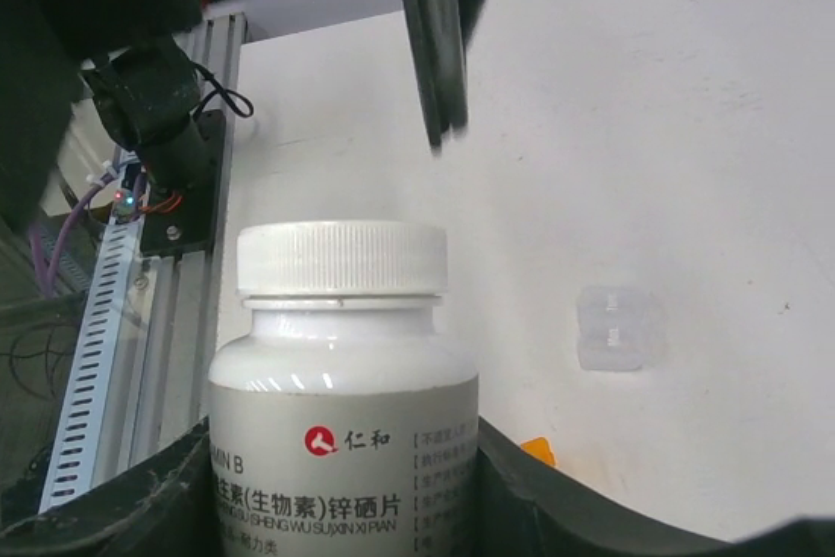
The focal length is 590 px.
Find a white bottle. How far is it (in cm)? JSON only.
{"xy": [343, 495], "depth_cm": 9.1}
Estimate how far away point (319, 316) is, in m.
0.095
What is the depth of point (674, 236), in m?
0.448
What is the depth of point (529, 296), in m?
0.441
